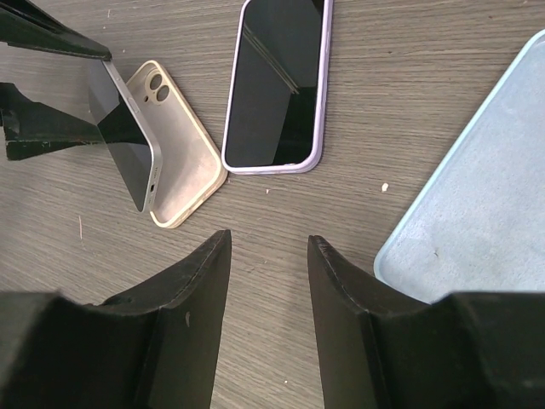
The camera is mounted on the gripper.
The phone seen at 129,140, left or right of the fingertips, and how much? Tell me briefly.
Around 10.2 cm to the left.
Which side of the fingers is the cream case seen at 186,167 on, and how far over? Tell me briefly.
For the cream case seen at 186,167: 7.0 cm to the left.
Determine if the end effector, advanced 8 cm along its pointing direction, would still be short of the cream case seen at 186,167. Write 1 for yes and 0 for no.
1
